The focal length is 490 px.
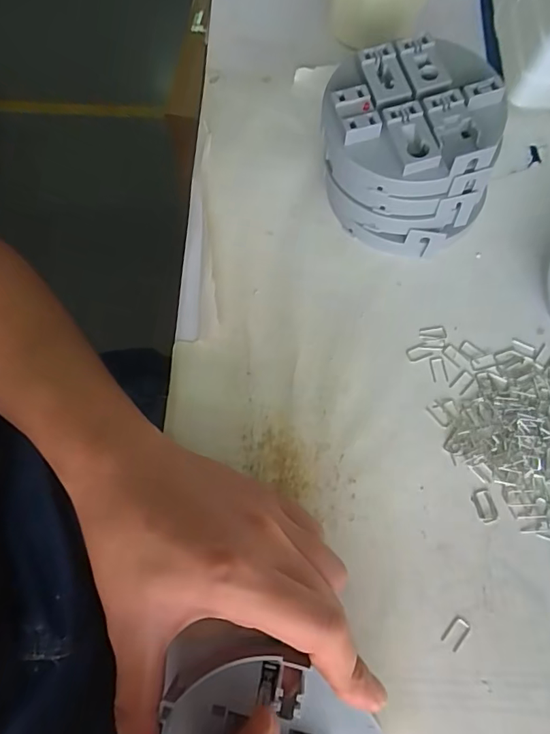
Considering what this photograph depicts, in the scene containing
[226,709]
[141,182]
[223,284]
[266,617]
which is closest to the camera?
[266,617]

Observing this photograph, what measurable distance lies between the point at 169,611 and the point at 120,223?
97.0 centimetres

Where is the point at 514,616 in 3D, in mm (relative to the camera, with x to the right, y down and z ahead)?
(126, 131, 259)

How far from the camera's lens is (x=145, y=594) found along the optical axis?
0.677 feet

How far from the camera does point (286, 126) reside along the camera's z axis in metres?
0.37

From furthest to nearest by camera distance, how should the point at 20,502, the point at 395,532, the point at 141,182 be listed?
the point at 141,182
the point at 20,502
the point at 395,532

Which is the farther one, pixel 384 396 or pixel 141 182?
pixel 141 182

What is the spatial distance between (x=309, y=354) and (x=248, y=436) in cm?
6.4

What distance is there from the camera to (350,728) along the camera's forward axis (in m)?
0.22

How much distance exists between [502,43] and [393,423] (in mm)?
325

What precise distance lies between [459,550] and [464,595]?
22mm

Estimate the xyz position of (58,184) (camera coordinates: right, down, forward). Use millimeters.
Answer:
(-468, -395, 1070)

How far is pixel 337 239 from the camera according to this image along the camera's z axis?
334mm

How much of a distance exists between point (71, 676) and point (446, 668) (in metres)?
0.25

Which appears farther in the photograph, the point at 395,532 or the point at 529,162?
the point at 529,162

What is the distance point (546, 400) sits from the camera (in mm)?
296

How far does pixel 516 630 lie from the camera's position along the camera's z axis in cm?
25.7

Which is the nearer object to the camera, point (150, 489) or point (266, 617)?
point (266, 617)

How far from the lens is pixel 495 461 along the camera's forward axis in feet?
0.93

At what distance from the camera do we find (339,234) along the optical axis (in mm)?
334

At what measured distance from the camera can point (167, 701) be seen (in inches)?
8.38

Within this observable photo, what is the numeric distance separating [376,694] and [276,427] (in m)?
0.14

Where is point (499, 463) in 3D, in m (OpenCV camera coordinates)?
(0.129, 0.055, 0.282)
